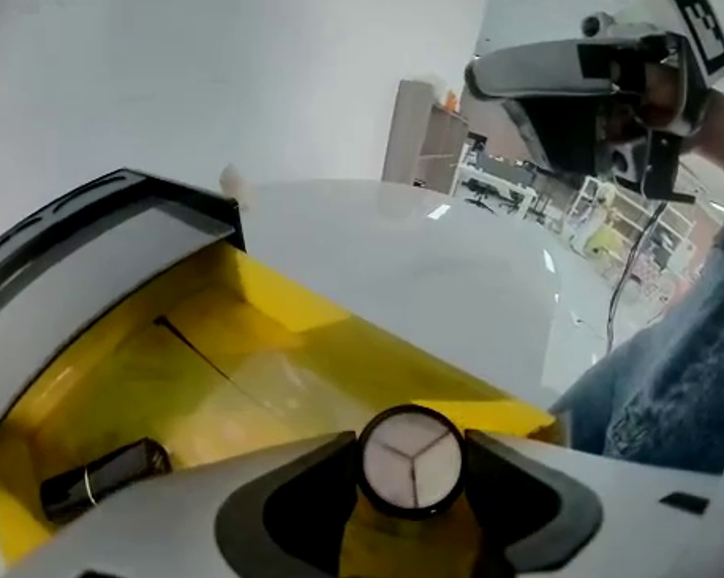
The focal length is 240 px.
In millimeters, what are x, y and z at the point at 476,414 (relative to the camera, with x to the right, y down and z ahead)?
(57, 64, 101)

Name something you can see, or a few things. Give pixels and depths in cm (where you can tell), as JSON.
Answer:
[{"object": "yellow-lined box", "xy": [288, 310], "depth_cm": 14.9}, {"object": "white-capped jar", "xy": [410, 461], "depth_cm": 9.1}, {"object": "dark tube", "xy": [103, 479]}]

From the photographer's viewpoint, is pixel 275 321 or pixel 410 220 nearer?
pixel 275 321

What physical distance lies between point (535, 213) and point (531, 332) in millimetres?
4334

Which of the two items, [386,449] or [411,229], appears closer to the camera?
[386,449]

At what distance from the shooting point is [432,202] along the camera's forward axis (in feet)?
1.495

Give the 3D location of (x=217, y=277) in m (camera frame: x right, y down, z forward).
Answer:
(-0.108, -0.010, 0.171)

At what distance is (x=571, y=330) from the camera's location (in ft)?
5.389

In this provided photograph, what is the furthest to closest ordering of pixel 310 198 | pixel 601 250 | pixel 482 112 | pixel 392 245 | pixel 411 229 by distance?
pixel 482 112, pixel 601 250, pixel 310 198, pixel 411 229, pixel 392 245

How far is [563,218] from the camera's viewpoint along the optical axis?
2.984 metres

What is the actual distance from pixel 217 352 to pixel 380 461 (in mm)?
117

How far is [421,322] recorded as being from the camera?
193 millimetres

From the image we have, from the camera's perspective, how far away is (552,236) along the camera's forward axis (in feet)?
10.662

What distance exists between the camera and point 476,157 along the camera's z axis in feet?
10.822

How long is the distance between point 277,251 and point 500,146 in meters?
4.845

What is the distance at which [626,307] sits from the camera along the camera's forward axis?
1892 mm

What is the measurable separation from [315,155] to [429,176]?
0.671 metres

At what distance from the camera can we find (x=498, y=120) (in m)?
3.414
